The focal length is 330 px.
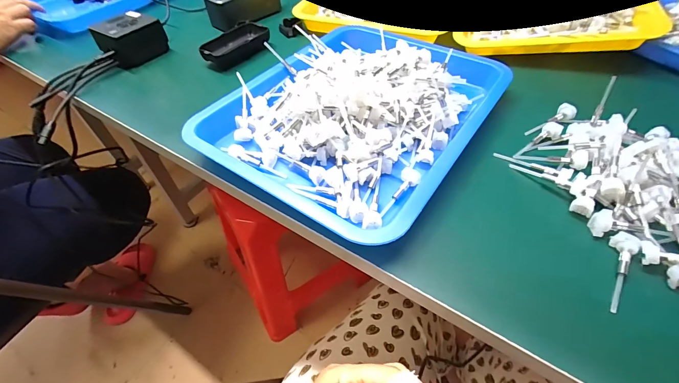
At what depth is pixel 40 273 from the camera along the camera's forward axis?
0.600m

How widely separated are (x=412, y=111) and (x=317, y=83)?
0.108m

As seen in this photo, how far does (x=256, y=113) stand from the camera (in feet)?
1.238

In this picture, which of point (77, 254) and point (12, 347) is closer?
point (77, 254)

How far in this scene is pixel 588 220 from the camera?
0.941 feet

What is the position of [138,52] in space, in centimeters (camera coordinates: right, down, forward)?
(-31.0, -21.4, 50.4)

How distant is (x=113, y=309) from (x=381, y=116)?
1.045 m

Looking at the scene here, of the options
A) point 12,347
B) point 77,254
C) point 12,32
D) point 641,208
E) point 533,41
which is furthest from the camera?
point 12,347

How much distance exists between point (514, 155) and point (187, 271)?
1074 millimetres

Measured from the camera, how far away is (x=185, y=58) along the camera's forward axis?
528 millimetres

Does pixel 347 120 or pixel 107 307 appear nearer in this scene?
pixel 347 120

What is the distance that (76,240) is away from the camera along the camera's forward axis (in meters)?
0.640

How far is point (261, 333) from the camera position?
3.105 feet

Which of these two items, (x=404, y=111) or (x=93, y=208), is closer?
(x=404, y=111)

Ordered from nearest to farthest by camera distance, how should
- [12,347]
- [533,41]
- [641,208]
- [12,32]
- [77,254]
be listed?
[641,208] < [533,41] < [12,32] < [77,254] < [12,347]

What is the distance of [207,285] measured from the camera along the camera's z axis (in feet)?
3.463

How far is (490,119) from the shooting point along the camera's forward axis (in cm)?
38.7

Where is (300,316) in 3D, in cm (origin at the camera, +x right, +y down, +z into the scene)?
(-11.5, 36.5, 95.9)

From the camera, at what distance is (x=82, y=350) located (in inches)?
37.67

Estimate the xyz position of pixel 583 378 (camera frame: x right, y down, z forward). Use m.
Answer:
(0.190, 0.145, 0.255)

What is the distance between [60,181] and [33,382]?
726 millimetres

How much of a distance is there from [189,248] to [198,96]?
2.779 feet

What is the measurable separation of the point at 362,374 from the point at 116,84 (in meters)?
0.518
